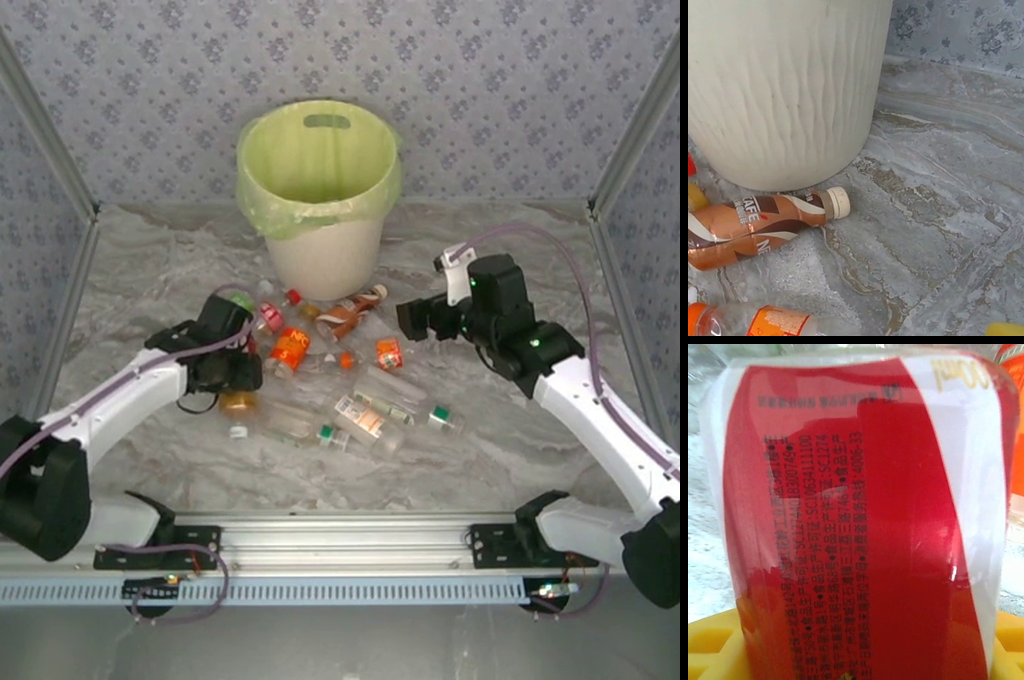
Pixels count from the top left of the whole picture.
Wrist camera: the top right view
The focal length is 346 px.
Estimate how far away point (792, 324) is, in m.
0.267
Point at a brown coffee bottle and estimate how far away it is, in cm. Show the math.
Location: (759, 227)
Endpoints: (757, 196), (772, 249)
Span in pixels = sqrt((772 - 757)**2 + (249 - 196)**2) = 55 px
Physical span ~ 5.2 cm
Distance = focal length * physical span / span in pixels = 346 * 5.2 / 55 = 32.7 cm
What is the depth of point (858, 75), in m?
0.286
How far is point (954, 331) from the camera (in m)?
0.300
